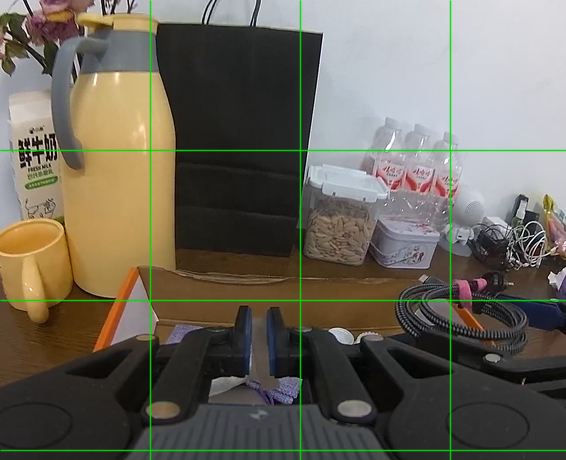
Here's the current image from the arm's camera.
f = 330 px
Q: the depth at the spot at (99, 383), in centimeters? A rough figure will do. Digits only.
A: 6
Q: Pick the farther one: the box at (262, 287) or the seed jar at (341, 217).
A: seed jar
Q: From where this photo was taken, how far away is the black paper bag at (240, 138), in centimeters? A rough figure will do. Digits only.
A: 43
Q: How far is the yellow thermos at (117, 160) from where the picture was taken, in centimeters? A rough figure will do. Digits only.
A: 28
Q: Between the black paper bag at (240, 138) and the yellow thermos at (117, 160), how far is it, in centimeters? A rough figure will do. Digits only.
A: 19
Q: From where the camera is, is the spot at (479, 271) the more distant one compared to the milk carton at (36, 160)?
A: yes
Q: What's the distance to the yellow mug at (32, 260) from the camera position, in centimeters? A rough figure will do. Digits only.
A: 26
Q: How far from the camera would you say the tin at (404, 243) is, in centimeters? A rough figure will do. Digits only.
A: 49
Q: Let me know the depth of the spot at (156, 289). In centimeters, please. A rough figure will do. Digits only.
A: 30
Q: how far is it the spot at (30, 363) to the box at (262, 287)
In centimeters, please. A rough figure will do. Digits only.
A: 25
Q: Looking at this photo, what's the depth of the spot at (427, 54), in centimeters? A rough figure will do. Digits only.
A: 50
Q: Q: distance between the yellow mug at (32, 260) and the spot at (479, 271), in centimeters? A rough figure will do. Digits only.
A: 70
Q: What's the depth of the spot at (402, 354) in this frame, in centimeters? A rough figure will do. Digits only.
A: 9
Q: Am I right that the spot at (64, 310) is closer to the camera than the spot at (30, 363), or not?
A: no
